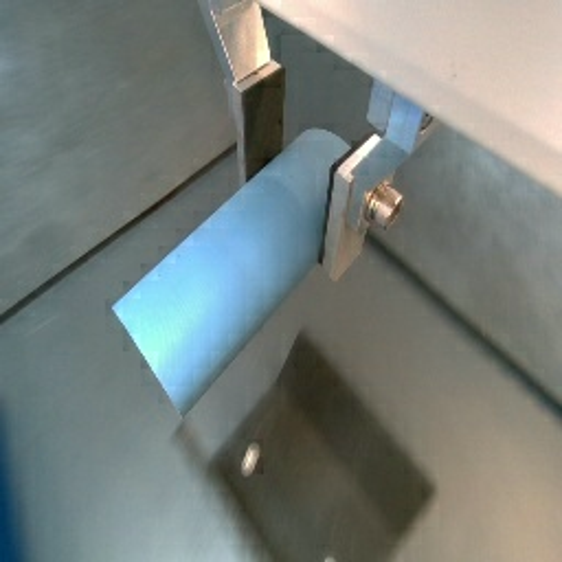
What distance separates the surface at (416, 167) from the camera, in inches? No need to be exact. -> Depth: 13 in.
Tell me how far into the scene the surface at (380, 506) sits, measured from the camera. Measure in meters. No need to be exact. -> I'd say 0.24 m.
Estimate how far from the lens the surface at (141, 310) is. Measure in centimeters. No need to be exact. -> Roughly 11 cm from the viewpoint.
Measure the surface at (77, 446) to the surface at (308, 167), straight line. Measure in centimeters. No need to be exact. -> Straight line: 25 cm.
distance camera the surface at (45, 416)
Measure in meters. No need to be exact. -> Its depth is about 0.28 m.
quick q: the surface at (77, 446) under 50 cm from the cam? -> yes
